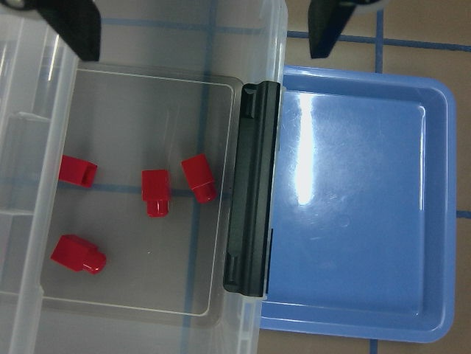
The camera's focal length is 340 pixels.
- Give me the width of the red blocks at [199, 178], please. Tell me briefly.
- The red blocks at [199, 178] is roughly 3.1 cm across.
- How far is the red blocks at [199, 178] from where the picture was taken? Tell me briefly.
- From the viewpoint of this photo, the red blocks at [199, 178] is 41.7 cm away.
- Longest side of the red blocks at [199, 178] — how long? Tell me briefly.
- Lengthwise, the red blocks at [199, 178] comes in at around 5.8 cm.
